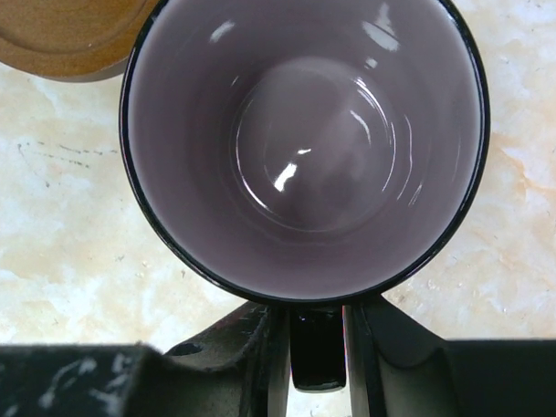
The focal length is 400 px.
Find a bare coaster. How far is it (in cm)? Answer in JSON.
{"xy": [53, 29], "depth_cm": 17.0}
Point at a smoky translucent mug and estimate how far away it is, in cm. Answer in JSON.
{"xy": [305, 143], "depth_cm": 14.6}
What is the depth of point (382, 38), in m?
0.113
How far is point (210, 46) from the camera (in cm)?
10.9
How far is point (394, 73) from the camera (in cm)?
12.2
